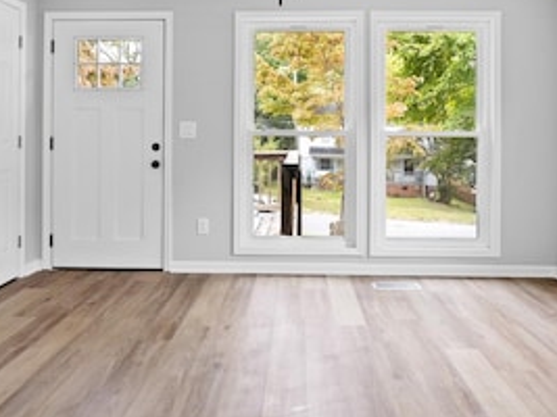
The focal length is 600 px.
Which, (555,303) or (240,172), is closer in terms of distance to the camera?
(555,303)

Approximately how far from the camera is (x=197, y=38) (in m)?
4.82

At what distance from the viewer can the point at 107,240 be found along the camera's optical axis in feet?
16.6

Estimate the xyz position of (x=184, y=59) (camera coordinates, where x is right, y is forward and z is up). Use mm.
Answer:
(-765, 4838, 1232)

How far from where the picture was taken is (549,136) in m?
4.78

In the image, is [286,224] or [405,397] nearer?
[405,397]

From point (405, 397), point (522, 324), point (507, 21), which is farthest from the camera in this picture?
point (507, 21)

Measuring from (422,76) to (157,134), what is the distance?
223 centimetres

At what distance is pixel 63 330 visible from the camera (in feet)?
11.8

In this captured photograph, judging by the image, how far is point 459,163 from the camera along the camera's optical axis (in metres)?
4.93

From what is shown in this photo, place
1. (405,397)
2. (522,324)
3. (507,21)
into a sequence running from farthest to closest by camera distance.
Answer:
(507,21) → (522,324) → (405,397)

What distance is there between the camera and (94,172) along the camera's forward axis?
16.4ft

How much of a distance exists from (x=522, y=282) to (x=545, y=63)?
1748 mm

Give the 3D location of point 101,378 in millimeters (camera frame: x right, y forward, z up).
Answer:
(-816, 2899, -769)

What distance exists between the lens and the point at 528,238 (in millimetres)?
4885

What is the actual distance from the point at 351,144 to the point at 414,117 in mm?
563

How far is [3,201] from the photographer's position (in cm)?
448

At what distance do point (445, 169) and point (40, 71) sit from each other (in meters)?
3.43

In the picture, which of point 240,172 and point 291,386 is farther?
point 240,172

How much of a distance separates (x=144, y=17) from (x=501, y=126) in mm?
3031

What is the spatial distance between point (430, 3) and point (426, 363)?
117 inches

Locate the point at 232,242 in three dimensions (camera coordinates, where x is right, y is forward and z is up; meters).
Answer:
(-0.37, 5.00, -0.26)

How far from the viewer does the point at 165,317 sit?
3.84 meters
